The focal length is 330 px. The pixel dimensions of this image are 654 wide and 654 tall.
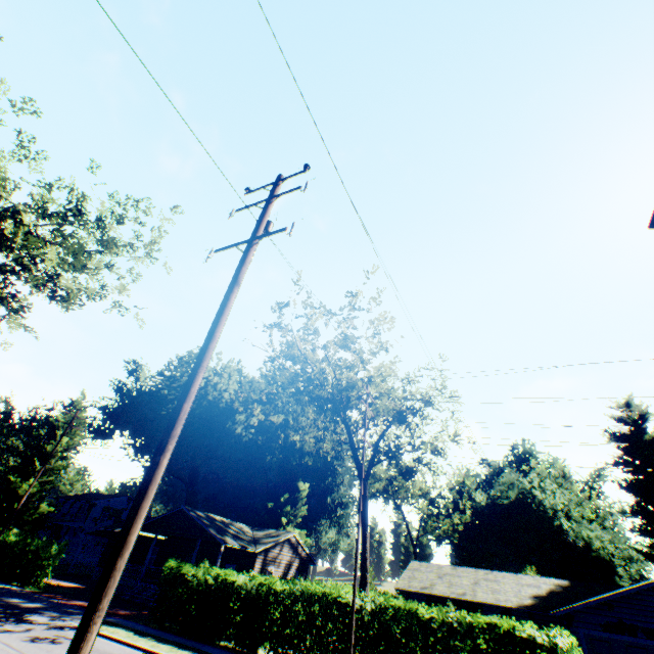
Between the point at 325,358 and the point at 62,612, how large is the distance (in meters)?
25.4

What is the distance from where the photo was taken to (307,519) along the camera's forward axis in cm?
6062

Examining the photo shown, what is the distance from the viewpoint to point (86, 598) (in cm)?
2295

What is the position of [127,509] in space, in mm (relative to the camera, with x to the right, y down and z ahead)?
(-34327, 31342, 56188)

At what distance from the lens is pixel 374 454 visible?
3203 centimetres

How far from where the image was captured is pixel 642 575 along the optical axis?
69125 millimetres

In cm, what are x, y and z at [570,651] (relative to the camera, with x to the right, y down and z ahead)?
(884, 1177, 1186)

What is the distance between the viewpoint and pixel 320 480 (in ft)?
196

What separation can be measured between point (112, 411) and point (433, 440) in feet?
192

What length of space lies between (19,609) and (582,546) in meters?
54.8

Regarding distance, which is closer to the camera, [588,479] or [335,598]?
[335,598]

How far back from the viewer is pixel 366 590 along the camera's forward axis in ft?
81.4

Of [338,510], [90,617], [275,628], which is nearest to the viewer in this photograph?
[90,617]

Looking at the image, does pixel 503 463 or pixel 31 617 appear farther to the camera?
pixel 503 463

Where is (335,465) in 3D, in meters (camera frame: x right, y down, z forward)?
(1.63, 26.01, 61.44)

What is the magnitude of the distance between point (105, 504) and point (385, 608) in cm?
5756

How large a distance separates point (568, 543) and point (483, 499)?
12976 mm

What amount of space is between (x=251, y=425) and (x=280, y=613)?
40.5 meters

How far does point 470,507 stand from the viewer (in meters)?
51.0

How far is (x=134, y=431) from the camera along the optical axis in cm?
5578

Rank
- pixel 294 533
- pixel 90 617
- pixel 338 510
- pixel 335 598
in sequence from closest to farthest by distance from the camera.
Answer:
pixel 90 617 < pixel 335 598 < pixel 294 533 < pixel 338 510

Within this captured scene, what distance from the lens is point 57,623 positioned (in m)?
15.1

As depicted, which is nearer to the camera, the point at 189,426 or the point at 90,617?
the point at 90,617
